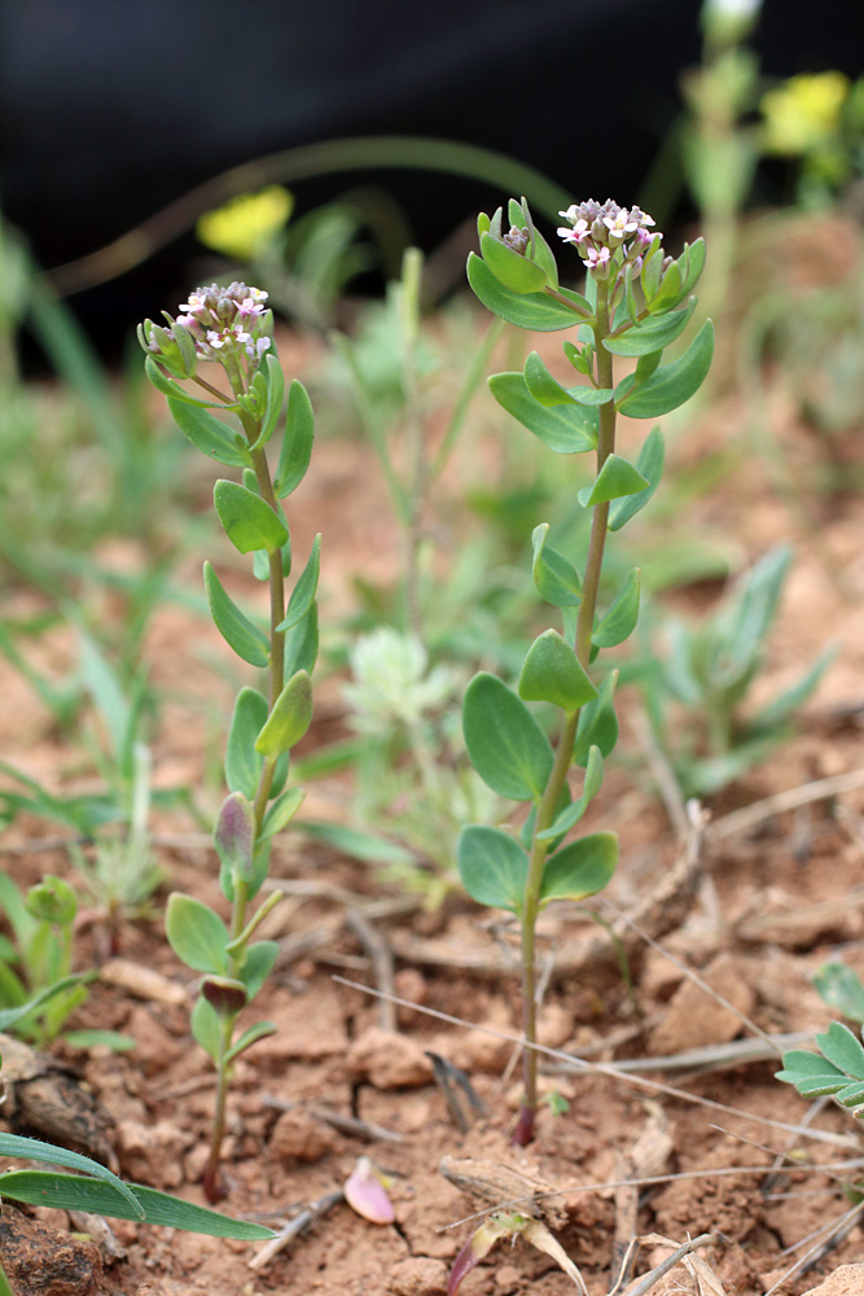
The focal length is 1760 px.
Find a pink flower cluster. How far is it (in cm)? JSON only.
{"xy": [224, 322], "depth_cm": 18.1}
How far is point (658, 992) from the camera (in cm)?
24.0
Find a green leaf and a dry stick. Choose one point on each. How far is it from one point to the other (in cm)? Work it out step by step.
Green leaf: pixel (504, 740), depth ≈ 20.2 cm
Dry stick: pixel (609, 1069), depth ≈ 21.4 cm
Offset across the image ≈ 4.3 cm
Depth offset = 21.4 - 20.2 = 1.2 cm
Total distance = sqrt(offset across the image^2 + depth offset^2) = sqrt(4.3^2 + 1.2^2) = 4.5 cm
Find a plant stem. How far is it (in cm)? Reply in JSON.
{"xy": [564, 749], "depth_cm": 20.0}
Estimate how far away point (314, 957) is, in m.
0.254
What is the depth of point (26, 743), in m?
0.306
